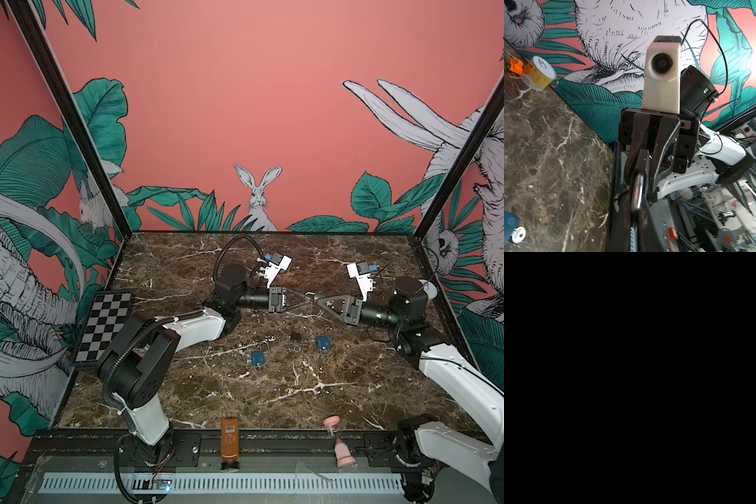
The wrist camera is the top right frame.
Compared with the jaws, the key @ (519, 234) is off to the left.
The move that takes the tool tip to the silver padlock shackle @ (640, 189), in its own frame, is 0.2 inches to the right, 0.5 inches up and 0.0 inches forward.
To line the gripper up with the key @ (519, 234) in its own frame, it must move 6.5 inches down.
